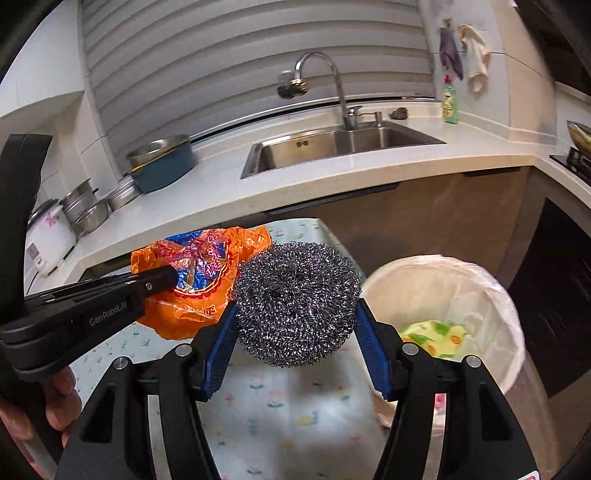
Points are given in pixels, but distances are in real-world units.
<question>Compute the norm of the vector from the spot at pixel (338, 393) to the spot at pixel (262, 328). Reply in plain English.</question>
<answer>Straight line: 14.5 cm.</answer>
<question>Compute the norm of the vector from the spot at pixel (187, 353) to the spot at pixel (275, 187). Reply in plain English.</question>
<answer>Straight line: 39.9 cm.</answer>
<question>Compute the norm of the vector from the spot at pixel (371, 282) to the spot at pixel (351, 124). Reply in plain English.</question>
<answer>Straight line: 71.7 cm.</answer>
